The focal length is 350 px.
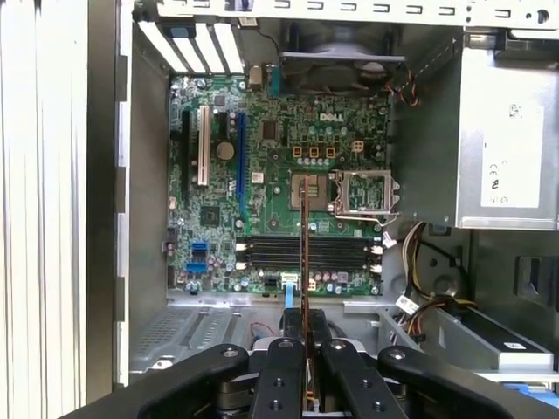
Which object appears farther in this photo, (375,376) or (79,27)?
(79,27)

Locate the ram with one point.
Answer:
(302, 262)

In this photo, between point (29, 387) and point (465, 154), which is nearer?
point (465, 154)

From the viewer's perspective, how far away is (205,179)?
0.375 m

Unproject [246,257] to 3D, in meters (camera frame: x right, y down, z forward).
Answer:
(-0.037, 0.049, 0.381)

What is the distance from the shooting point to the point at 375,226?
0.390 m

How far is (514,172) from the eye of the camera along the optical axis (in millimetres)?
248

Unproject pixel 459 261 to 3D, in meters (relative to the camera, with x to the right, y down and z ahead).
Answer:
(0.212, 0.057, 0.404)

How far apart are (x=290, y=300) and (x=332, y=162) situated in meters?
0.160

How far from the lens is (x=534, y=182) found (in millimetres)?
249

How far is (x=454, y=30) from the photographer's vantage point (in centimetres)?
23.9

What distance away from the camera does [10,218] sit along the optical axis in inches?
15.98

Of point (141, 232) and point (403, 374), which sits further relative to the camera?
point (141, 232)

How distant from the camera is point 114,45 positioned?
23.0 cm

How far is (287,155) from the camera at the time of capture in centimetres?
38.8

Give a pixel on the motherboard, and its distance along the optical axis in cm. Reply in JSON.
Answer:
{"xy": [262, 205], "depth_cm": 39.0}

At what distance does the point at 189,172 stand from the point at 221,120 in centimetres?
6.8

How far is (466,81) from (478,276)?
231 mm

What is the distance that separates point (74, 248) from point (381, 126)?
1.256 ft
